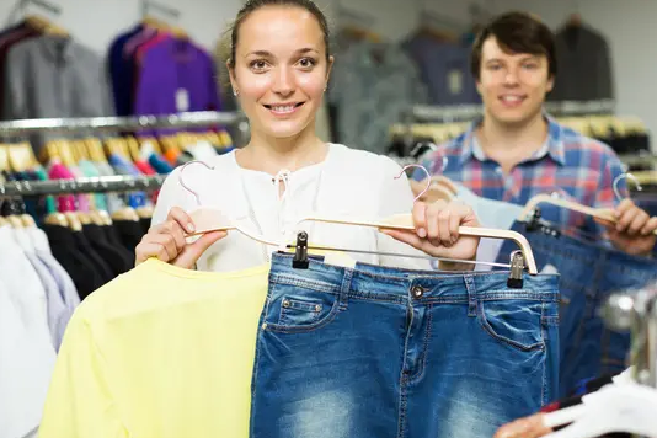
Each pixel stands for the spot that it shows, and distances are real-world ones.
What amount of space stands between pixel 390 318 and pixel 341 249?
0.14 metres

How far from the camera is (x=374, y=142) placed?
16.6 ft

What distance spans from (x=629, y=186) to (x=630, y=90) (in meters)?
2.44

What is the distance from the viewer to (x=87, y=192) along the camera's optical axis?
84.0 inches

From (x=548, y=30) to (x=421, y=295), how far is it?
1241 millimetres

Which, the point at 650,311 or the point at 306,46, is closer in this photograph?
the point at 650,311

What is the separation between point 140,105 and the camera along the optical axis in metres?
4.50

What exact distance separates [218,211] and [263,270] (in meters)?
0.17

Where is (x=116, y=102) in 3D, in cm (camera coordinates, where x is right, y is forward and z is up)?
(-106, 453, 58)

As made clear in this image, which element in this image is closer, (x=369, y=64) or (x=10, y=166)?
(x=10, y=166)

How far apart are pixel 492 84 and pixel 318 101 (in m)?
0.89

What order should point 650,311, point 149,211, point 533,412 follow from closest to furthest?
point 650,311
point 533,412
point 149,211

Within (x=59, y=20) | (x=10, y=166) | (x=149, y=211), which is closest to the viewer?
(x=149, y=211)

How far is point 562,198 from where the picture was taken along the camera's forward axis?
7.16 ft

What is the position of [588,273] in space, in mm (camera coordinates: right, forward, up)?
(581, 2033, -122)

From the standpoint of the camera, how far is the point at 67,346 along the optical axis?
140cm

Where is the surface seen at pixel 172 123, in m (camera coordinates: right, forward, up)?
(-0.54, 3.13, 0.33)

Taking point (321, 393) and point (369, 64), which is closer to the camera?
point (321, 393)

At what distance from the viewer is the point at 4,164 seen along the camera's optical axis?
3132 mm

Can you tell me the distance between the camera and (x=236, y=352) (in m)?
1.43

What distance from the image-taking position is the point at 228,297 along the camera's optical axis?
1.43 metres

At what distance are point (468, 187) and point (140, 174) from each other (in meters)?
1.23

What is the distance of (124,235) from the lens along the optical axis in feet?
7.15
